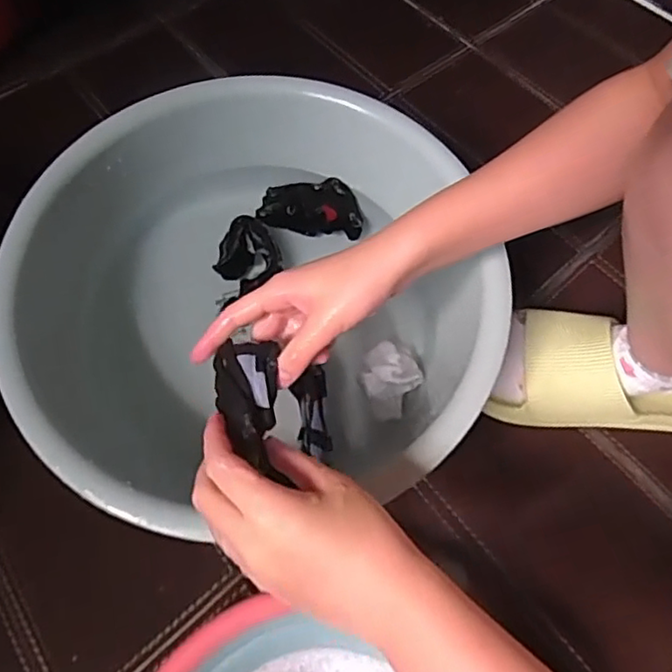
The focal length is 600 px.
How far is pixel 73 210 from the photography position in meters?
0.516

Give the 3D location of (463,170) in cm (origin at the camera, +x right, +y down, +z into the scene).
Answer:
(11.1, -14.8, 50.9)

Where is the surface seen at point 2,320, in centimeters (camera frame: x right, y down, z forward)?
(-23.8, -1.5, 42.6)

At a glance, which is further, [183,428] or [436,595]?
[183,428]

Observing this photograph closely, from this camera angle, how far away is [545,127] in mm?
380

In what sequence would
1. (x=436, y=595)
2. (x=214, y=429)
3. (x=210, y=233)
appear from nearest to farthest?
1. (x=436, y=595)
2. (x=214, y=429)
3. (x=210, y=233)

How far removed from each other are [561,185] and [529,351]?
8.58 inches

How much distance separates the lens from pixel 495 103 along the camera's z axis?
744 mm

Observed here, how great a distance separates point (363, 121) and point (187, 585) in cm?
41.7

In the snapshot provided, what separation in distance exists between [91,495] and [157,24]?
652 millimetres

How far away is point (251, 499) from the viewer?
0.321 m

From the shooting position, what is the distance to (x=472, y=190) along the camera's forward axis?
37.1 cm

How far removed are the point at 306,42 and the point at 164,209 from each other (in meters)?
0.356

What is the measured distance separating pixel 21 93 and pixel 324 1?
43.0cm

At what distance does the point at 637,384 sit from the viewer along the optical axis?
530mm

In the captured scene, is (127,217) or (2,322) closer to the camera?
(2,322)

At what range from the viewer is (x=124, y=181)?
53.7 cm

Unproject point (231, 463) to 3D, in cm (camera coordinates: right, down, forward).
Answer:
(-5.5, 6.1, 33.0)

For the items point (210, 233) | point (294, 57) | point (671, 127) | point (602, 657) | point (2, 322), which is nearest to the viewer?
point (671, 127)

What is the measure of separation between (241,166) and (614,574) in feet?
1.627

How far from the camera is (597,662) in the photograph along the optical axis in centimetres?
53.2

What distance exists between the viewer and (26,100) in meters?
0.702
